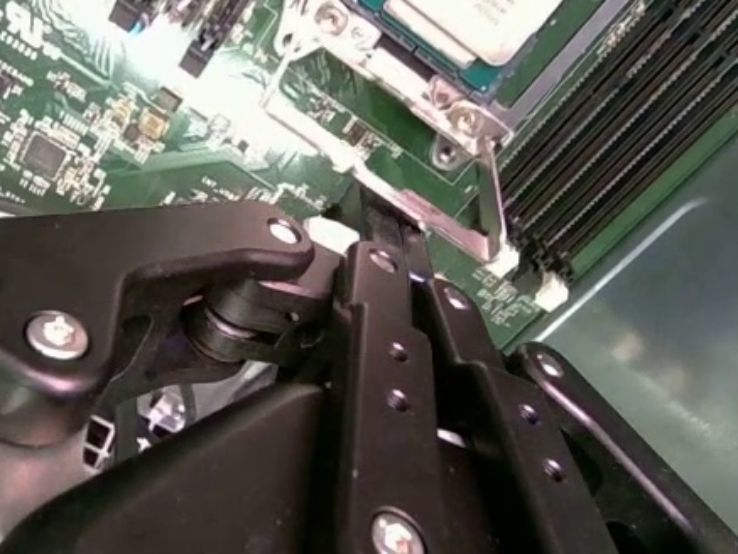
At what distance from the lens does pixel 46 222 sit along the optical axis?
0.087 m

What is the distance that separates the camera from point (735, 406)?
157 millimetres

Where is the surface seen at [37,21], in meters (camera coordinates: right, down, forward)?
(-0.094, -0.073, 0.181)

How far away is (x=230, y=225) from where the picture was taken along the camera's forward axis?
0.111 metres

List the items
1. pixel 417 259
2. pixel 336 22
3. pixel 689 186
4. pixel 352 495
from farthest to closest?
pixel 689 186, pixel 336 22, pixel 417 259, pixel 352 495

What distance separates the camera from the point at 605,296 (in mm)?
215

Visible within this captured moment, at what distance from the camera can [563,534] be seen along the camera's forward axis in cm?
7.8

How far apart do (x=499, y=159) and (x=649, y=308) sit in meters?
0.061

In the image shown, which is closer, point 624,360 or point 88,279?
point 88,279

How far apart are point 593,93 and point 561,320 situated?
7.5 centimetres

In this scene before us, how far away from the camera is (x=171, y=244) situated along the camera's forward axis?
9.8 cm

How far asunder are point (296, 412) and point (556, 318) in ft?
0.524

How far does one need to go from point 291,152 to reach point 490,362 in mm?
110

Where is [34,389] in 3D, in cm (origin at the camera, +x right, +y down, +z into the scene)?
(-3.4, 1.1, 6.6)

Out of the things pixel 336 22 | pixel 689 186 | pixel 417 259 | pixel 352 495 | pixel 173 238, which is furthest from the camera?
pixel 689 186

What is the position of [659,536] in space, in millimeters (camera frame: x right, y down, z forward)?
(43, 39, 103)

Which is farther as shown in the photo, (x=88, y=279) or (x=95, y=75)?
(x=95, y=75)

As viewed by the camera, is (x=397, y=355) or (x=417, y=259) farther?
(x=417, y=259)

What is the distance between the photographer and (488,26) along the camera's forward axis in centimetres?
17.6

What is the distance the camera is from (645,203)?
210 millimetres

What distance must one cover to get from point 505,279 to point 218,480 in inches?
6.70

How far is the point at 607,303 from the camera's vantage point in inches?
8.39

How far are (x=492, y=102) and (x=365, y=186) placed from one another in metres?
0.054
